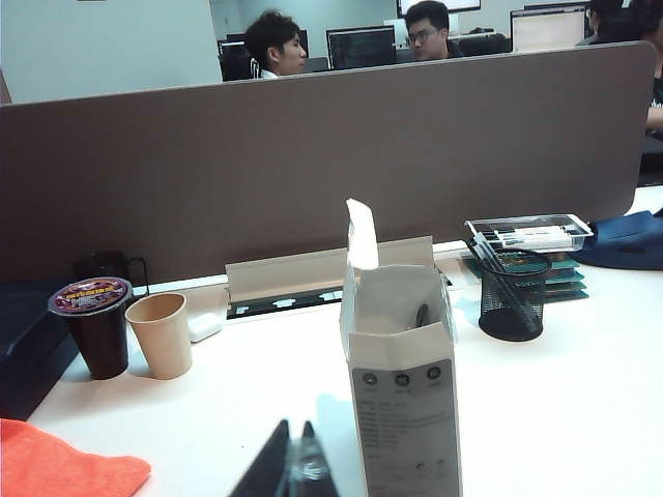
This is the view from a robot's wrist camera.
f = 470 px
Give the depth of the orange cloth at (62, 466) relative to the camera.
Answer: Depth: 47.8 cm.
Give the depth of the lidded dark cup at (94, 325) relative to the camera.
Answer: Depth: 57.1 cm.
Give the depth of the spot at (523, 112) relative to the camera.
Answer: Depth: 80.6 cm.
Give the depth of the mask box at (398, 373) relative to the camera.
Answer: Depth: 33.2 cm.
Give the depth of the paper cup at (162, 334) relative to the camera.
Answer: Depth: 57.6 cm.
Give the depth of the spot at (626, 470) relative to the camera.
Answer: Depth: 42.2 cm.
